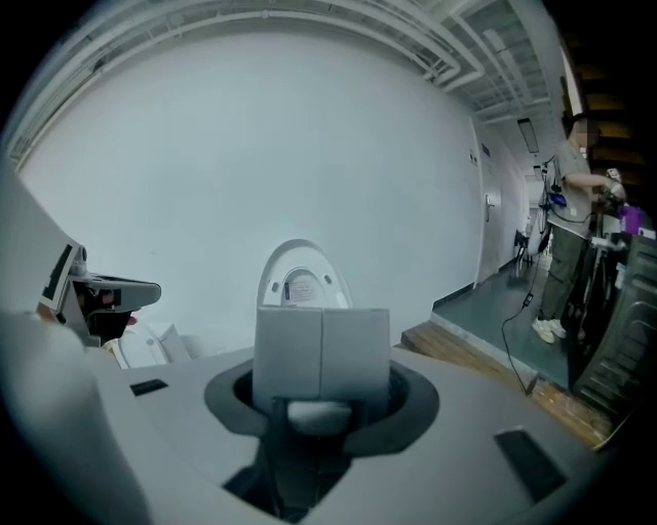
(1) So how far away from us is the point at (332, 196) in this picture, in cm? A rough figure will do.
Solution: About 74 centimeters.
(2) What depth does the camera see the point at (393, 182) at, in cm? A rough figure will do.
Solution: It's roughly 84 centimeters from the lens.
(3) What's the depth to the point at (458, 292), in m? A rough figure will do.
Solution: It's 1.34 meters away.
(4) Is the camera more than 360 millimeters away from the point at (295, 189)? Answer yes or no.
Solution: yes
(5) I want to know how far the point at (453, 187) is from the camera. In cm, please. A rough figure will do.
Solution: Maybe 104 centimeters.
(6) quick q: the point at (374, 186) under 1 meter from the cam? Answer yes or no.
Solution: yes
